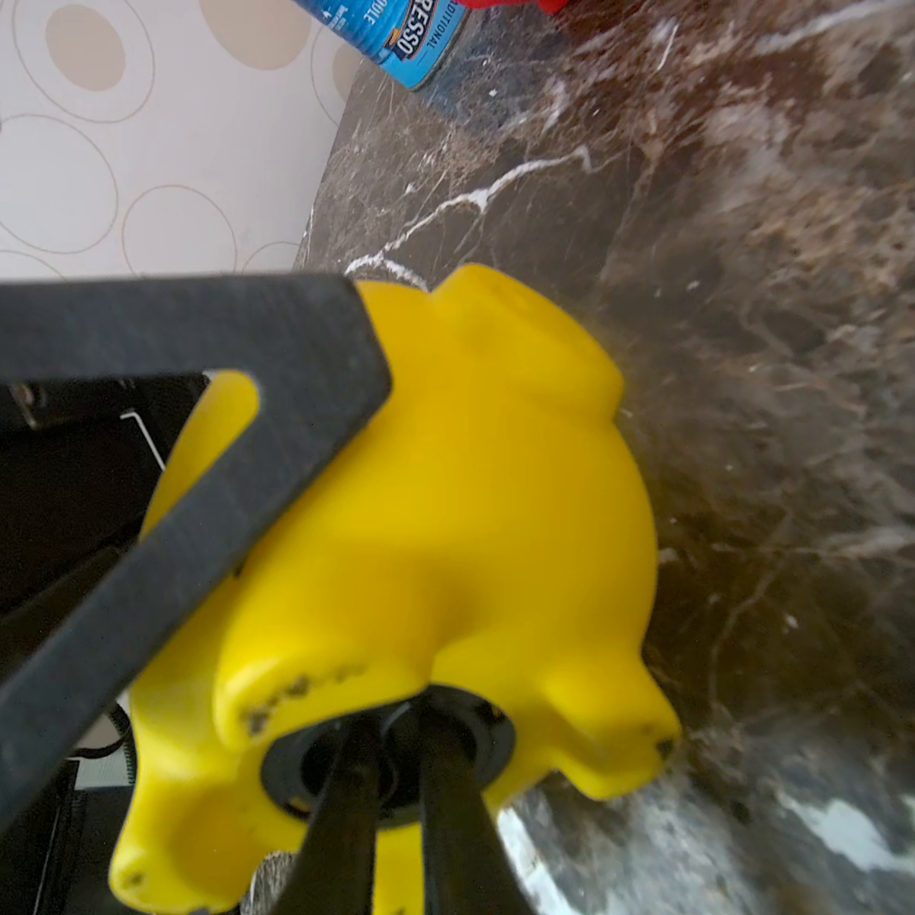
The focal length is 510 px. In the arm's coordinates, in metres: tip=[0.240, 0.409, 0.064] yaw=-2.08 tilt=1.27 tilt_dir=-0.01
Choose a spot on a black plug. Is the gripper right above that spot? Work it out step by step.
Black plug: pixel (296, 773)
Spot straight below the gripper: (402, 747)
Offset right in the picture ≈ 0.002 m
Offset up in the picture ≈ -0.003 m
Picture right, in the arm's axes = (cos(yaw), sin(yaw)) = (cos(-2.08), sin(-2.08)) = (-0.487, -0.873)
Picture up, in the arm's axes = (-sin(yaw), cos(yaw)) = (0.873, -0.487)
Move = offset right × picture right + offset up × picture up = 0.002 × (-0.487, -0.873) + (-0.003) × (0.873, -0.487) = (-0.004, 0.000) m
Target = tip + move = (0.240, 0.409) + (-0.004, 0.000) = (0.236, 0.409) m
Distance to move = √((-0.004)² + 0.000²) = 0.004 m
Lined up (within 0.02 m)? 0.004 < 0.02, so yes
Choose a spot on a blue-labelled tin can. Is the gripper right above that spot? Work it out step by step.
Blue-labelled tin can: pixel (400, 41)
Spot straight below the gripper: (402, 747)
Offset right in the picture ≈ -0.028 m
Offset up in the picture ≈ 0.336 m
Picture right, in the arm's axes = (cos(yaw), sin(yaw)) = (cos(-2.08), sin(-2.08)) = (-0.487, -0.873)
Picture up, in the arm's axes = (-sin(yaw), cos(yaw)) = (0.873, -0.487)
Move = offset right × picture right + offset up × picture up = -0.028 × (-0.487, -0.873) + 0.336 × (0.873, -0.487) = (0.307, -0.139) m
Target = tip + move = (0.240, 0.409) + (0.307, -0.139) = (0.547, 0.270) m
Distance to move = √(0.307² + (-0.139)²) = 0.337 m
Lined up (within 0.02 m)? 0.337 ≥ 0.02, so no
